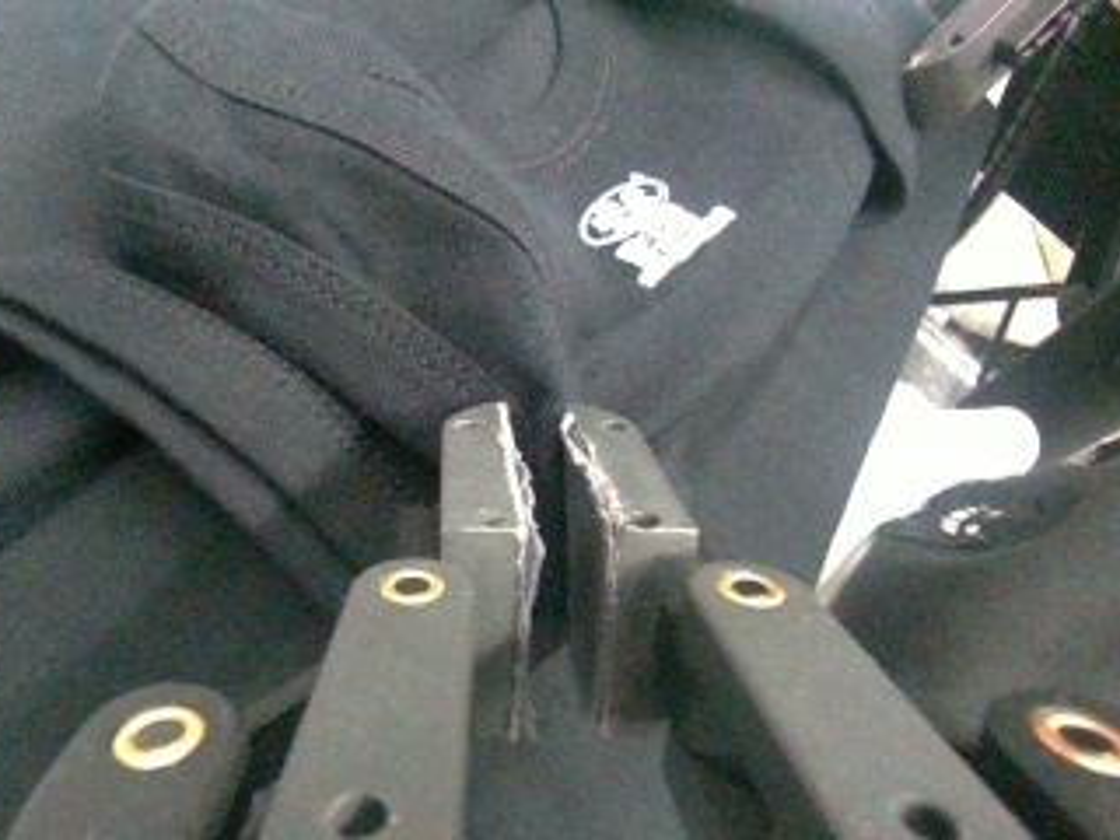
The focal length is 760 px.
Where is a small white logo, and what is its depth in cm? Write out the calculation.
Pixel: (631, 218)
Opposite edges: (620, 187), (689, 257)
Apparent span = sqrt((689 - 620)**2 + (257 - 187)**2) = 98 px
True span ~ 2.3 cm
Distance from the camera = focal length * true span / apparent span = 760 * 2.3 / 98 = 17.8 cm
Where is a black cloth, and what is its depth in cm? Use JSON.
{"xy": [127, 306], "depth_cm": 9.9}
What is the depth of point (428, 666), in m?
0.060
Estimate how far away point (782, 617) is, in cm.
6.6
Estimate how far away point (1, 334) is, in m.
0.115
